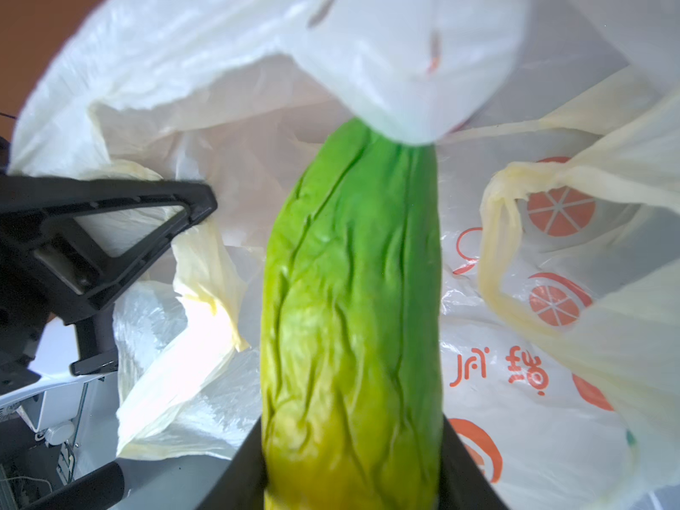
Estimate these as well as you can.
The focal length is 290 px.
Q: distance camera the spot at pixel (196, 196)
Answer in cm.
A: 14.6 centimeters
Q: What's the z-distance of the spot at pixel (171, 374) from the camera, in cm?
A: 13.9 centimeters
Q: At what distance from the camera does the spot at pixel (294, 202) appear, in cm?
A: 7.1 centimeters
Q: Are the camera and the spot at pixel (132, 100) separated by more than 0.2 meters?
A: no
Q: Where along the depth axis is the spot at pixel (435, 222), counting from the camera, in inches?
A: 2.7 inches
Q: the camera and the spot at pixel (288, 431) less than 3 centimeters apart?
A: no
